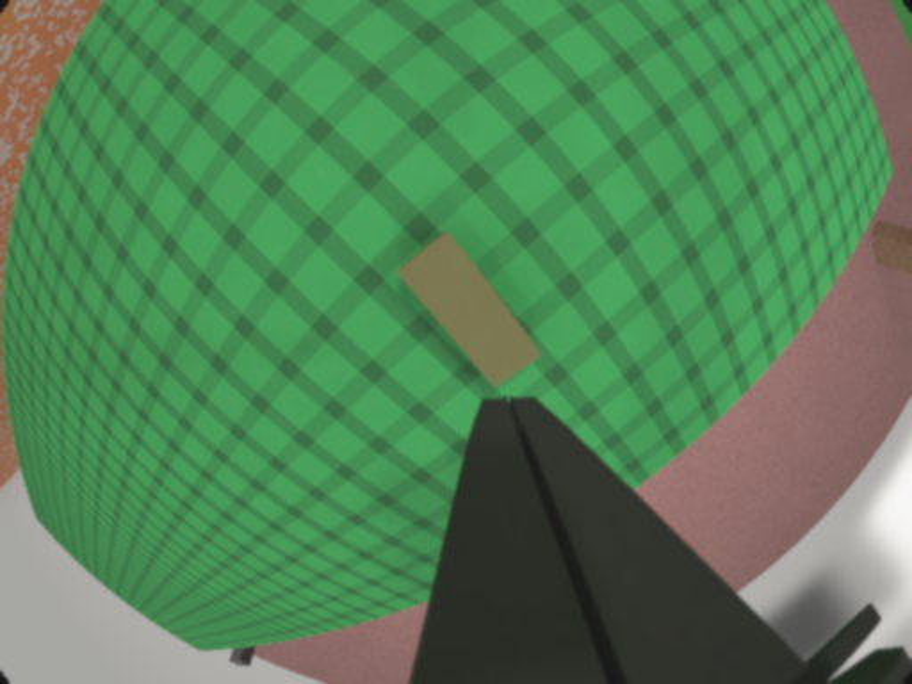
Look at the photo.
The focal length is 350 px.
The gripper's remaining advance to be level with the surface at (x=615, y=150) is 66 millimetres.
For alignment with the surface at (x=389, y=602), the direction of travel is left.
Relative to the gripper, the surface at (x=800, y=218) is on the right.
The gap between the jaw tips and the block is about 57 millimetres.
